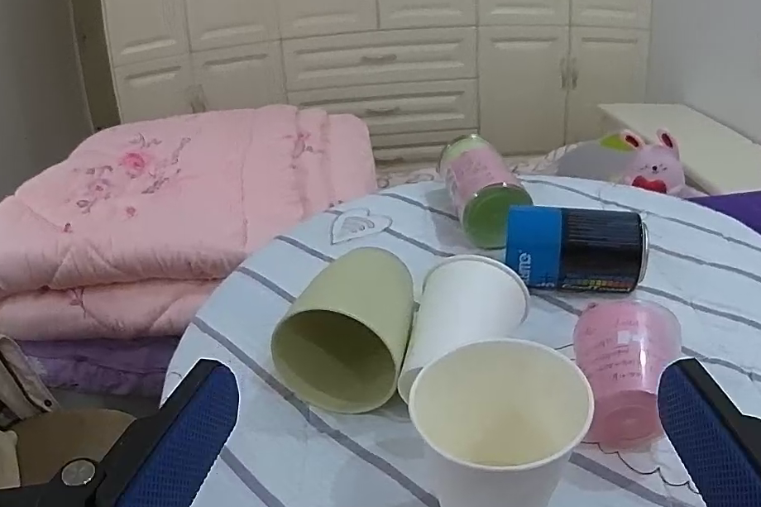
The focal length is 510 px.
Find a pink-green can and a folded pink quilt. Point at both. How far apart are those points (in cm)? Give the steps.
Pink-green can: at (483, 186), depth: about 43.7 cm
Folded pink quilt: at (167, 219), depth: about 84.9 cm
Difference in the image plane: about 54.8 cm
Depth difference = 84.9 - 43.7 = 41.2 cm
Distance = sqrt(difference in the image plane^2 + depth difference^2) = sqrt(54.8^2 + 41.2^2) = 68.6 cm
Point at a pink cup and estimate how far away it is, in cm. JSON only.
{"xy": [626, 372], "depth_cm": 24.1}
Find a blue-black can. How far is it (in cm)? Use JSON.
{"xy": [576, 250], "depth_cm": 37.0}
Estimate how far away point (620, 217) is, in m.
0.380
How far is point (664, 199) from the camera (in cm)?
53.2
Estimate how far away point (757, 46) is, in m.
1.357
